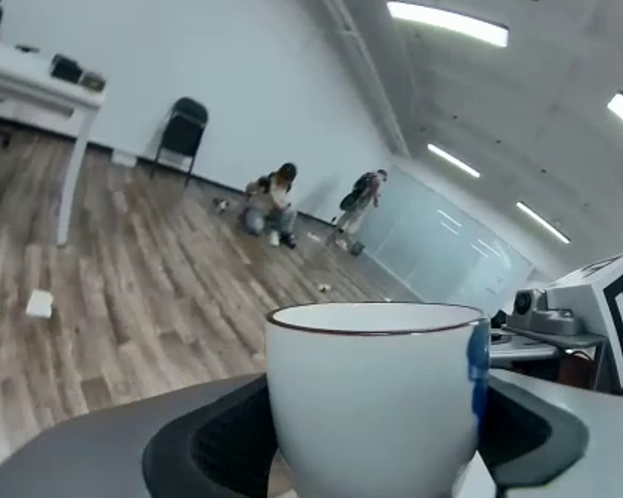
Q1. Depth of the point at (392, 228) from the viewer?
1) 3.40 metres
2) 2.10 metres
3) 5.48 metres
A1. 3) 5.48 metres

Q2. Find the depth of the point at (500, 273).
1) 24.34 metres
2) 4.00 metres
3) 7.30 metres
4) 13.33 metres
A2. 2) 4.00 metres

Q3. Which is further off, the point at (491, 90) or the point at (452, 194)?
1) the point at (452, 194)
2) the point at (491, 90)
A3. 1) the point at (452, 194)

Q4. Guess how far the point at (282, 101) is from the lens.
1) 1.90 metres
2) 5.16 metres
3) 3.13 metres
4) 8.51 metres
A4. 3) 3.13 metres

Q5. How much is the distance from the point at (392, 228) to the point at (347, 189)?
1) 0.53 metres
2) 1.50 metres
3) 0.89 metres
4) 0.31 metres
A5. 2) 1.50 metres

Q6. Which is farther out, the point at (291, 429) or the point at (347, 189)?
1) the point at (347, 189)
2) the point at (291, 429)
A6. 1) the point at (347, 189)

Q7. What's the spatial distance between the point at (452, 194) and the point at (291, 429)?
1) 6.01 metres
2) 1.07 metres
3) 3.38 metres
4) 1.90 metres
A7. 1) 6.01 metres

